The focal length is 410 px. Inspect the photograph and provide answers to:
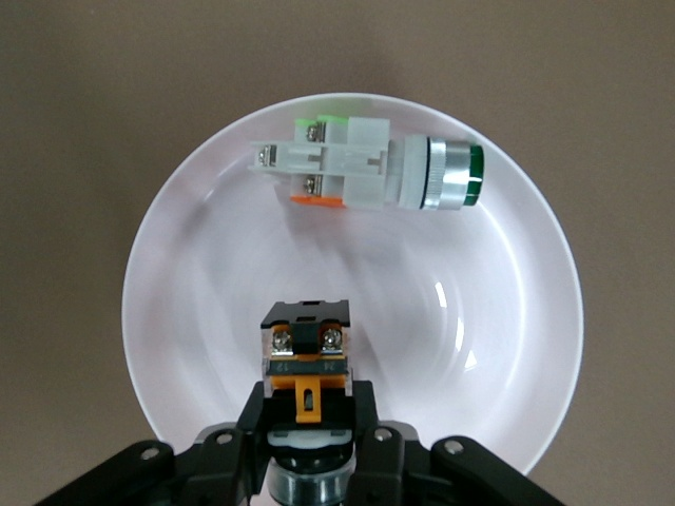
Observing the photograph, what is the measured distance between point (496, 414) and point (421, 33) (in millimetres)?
162

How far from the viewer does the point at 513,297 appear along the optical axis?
0.547 feet

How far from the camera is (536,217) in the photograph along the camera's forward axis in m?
0.15

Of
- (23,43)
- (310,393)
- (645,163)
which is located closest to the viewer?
(310,393)

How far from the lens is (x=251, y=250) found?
7.04 inches

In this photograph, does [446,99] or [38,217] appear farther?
[38,217]

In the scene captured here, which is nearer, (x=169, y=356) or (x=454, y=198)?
(x=454, y=198)

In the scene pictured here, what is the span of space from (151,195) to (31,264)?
0.226ft

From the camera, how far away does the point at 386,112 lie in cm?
15.2

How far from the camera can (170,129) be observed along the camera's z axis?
0.591 ft

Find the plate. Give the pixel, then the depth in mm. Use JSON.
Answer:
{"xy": [485, 317], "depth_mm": 170}

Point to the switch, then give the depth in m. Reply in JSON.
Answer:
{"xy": [307, 357], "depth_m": 0.132}

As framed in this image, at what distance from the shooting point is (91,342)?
0.19 m

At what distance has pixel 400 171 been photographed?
0.464 ft

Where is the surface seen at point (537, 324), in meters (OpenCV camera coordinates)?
(0.079, 0.028, 0.163)

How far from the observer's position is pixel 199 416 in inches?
7.18

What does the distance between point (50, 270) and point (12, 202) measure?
36 millimetres

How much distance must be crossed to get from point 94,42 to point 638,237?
248 mm

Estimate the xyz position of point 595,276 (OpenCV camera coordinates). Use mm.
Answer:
(106, 9, 168)
